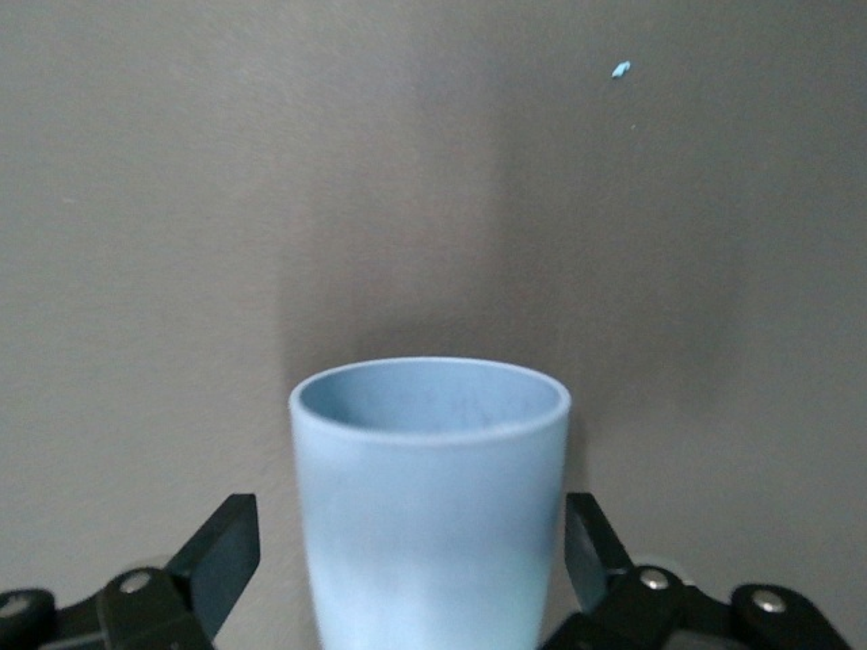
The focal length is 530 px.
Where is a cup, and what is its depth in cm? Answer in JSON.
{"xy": [428, 457], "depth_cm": 12.0}
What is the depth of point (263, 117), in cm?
19.4
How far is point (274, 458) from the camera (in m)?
0.19
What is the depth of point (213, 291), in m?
0.19
